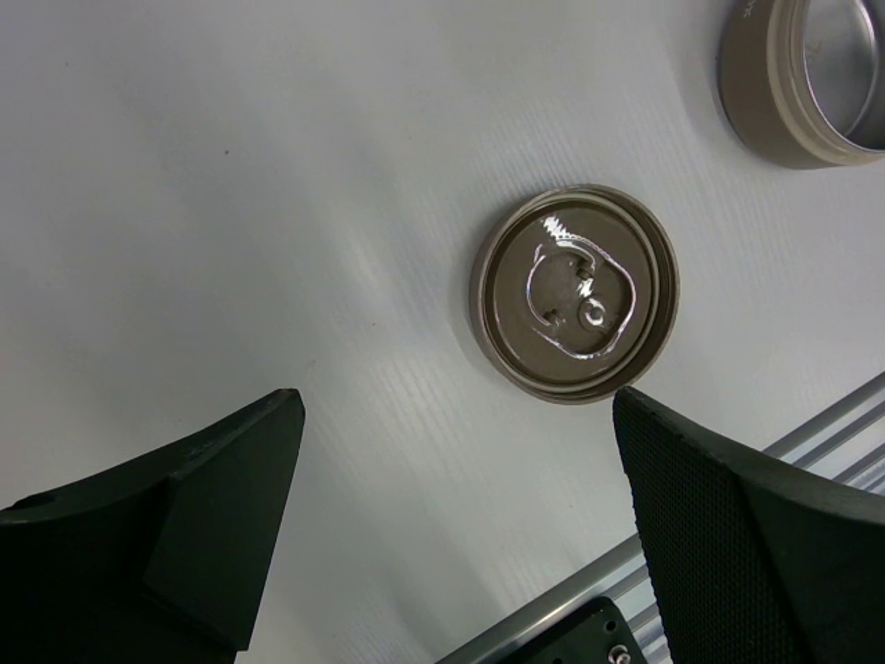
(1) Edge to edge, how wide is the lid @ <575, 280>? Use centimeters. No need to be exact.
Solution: 12 centimeters.
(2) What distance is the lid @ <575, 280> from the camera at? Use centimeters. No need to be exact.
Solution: 29 centimeters.
